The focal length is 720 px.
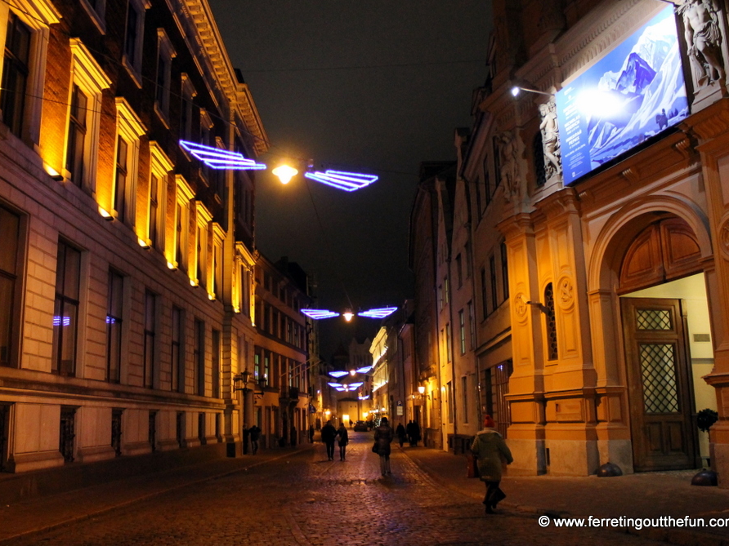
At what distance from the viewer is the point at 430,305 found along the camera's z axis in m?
43.3

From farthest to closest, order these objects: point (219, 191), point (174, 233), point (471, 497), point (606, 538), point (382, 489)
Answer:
1. point (219, 191)
2. point (174, 233)
3. point (382, 489)
4. point (471, 497)
5. point (606, 538)

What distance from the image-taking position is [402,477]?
65.3ft

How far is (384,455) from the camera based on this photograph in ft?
68.4

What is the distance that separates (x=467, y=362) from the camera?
95.6ft

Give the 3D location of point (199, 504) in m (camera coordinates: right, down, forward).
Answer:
(-3.14, 4.41, 13.54)

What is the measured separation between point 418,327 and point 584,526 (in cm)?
4400

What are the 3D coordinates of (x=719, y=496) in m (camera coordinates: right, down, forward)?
(5.27, 3.32, 10.71)

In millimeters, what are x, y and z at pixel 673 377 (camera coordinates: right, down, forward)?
(6978, 2367, 16310)

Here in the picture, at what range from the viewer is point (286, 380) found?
176 ft

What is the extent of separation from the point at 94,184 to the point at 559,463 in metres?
13.0

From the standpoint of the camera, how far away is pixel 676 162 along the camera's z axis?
1352 cm

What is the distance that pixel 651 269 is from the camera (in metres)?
15.2

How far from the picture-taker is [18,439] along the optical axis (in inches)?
523

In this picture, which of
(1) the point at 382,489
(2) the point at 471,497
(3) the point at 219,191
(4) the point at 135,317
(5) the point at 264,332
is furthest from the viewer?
(5) the point at 264,332

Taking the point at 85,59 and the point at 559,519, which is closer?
the point at 559,519

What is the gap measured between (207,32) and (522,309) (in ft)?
62.9

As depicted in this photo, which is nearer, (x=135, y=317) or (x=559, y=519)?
(x=559, y=519)

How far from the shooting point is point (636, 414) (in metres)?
15.7

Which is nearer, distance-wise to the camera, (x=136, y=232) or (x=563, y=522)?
(x=563, y=522)

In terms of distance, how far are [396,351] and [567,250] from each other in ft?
189

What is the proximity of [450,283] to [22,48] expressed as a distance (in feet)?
74.7

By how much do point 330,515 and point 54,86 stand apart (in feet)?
35.7
